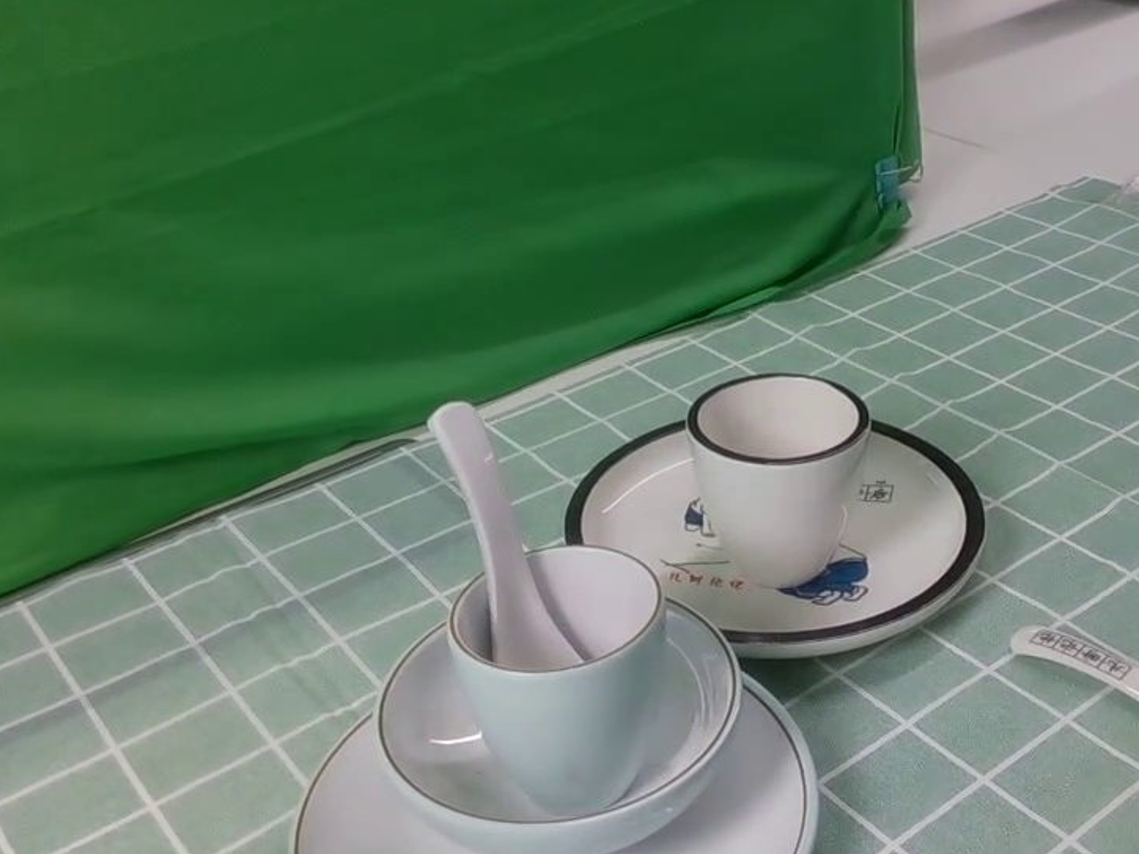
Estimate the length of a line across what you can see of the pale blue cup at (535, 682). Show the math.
Actual span ≈ 6.7 cm
Edges: (462, 686), (665, 675)
Span in the image = sqrt((665 - 462)^2 + (686 - 675)^2) = 203 px
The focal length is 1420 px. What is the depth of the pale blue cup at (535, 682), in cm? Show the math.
Depth = focal length * actual span / span in the image = 1420 * 6.7 / 203 = 46.9 cm
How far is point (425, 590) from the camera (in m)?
0.636
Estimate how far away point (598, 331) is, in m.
0.831
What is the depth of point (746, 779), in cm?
51.2
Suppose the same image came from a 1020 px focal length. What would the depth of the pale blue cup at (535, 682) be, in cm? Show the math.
Depth = focal length * actual span / span in the image = 1020 * 6.7 / 203 = 33.7 cm
